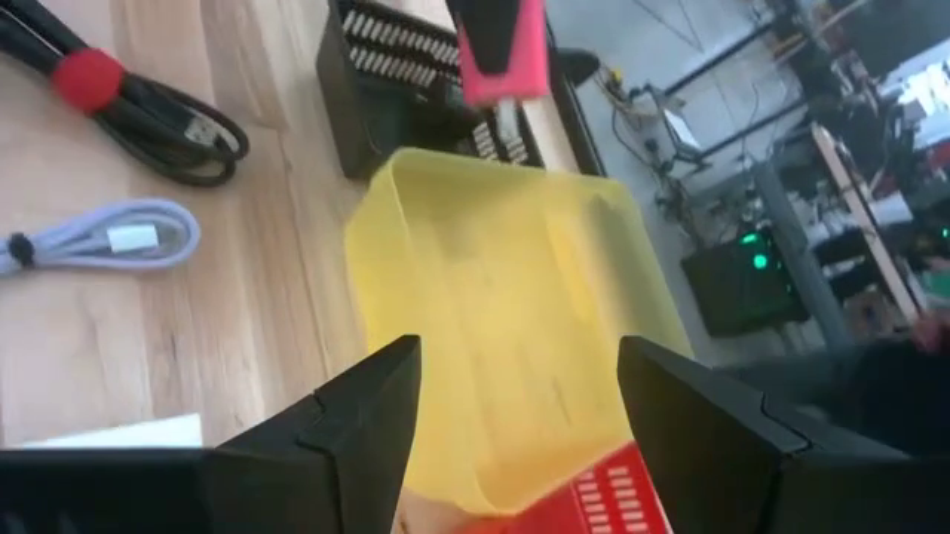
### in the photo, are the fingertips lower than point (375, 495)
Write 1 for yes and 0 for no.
0.

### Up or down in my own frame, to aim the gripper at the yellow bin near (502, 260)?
Down.

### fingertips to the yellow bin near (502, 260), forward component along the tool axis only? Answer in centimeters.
26.1 cm.

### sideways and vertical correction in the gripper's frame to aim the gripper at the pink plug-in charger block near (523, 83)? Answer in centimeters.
Right: 0.7 cm, up: 5.8 cm.

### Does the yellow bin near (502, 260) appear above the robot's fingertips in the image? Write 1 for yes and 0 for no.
1.

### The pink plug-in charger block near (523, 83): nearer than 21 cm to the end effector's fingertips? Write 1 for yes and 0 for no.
1

